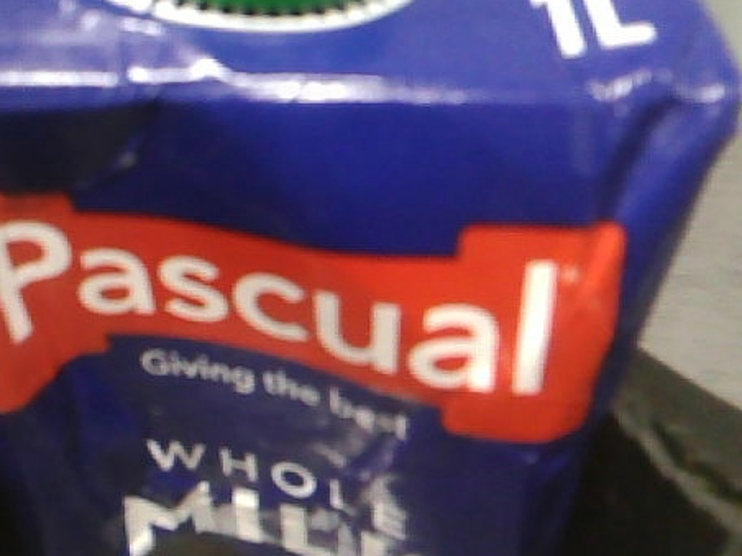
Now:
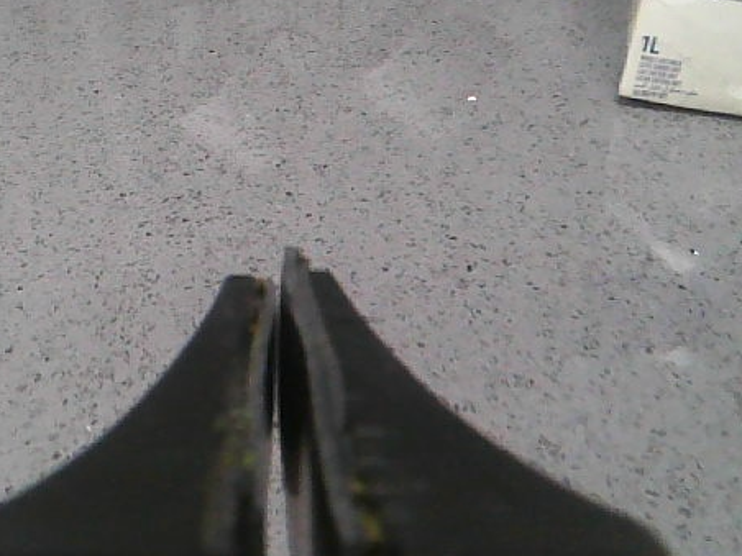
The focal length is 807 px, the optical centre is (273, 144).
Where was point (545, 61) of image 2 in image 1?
out of view
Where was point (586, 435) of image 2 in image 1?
out of view
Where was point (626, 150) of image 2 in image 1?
out of view
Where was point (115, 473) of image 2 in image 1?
on the gripper
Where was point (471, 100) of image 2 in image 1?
out of view
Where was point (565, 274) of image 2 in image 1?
out of view
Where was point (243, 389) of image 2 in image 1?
on the gripper
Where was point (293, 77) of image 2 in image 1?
out of view
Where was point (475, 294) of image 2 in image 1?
out of view
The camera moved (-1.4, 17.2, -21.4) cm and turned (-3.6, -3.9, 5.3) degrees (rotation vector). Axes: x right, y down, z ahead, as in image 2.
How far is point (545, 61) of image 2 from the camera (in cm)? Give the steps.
In image 1: out of view, so can't triangulate
Depth ~ 43.9 cm
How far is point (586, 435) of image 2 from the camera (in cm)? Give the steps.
In image 1: out of view, so can't triangulate
Depth ~ 25.8 cm
